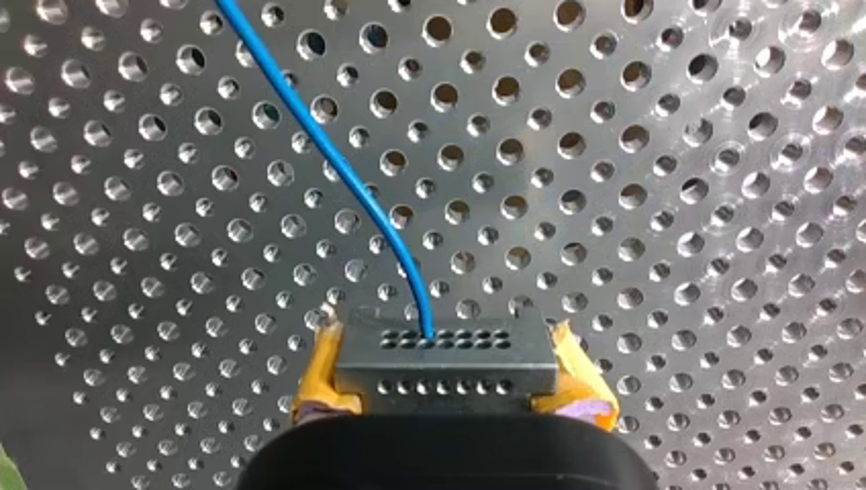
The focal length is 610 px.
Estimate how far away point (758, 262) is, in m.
0.220
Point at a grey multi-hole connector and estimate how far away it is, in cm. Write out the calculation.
Pixel: (476, 370)
Edges: (338, 360), (556, 366)
Apparent size = √((556 - 338)² + (366 - 360)²) = 218 px
Actual size ≈ 4.3 cm
Distance from the camera = focal length × actual size / apparent size = 610 × 4.3 / 218 = 12.0 cm
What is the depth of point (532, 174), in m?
0.210
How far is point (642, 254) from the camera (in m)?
0.221
